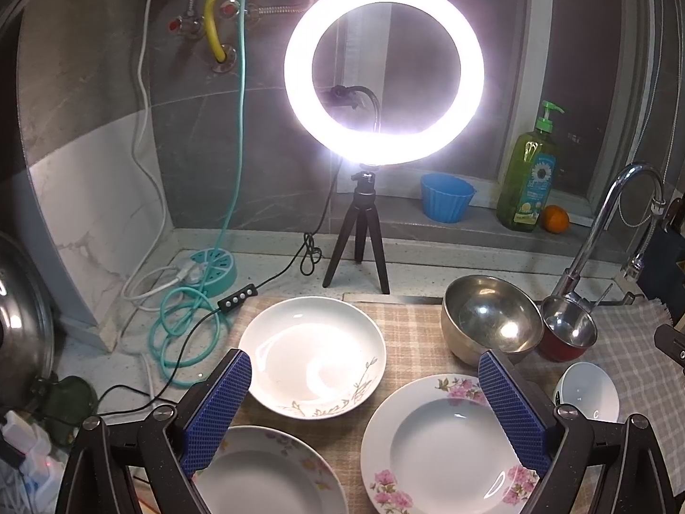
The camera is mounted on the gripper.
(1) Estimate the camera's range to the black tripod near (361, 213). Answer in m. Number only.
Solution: 0.438
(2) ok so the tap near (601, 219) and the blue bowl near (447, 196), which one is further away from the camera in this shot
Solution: blue bowl
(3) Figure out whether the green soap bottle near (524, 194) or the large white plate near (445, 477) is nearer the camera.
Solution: large white plate
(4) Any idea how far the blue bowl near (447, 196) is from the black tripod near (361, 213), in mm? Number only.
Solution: 180
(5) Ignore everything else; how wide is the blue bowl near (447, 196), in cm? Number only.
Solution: 9.4
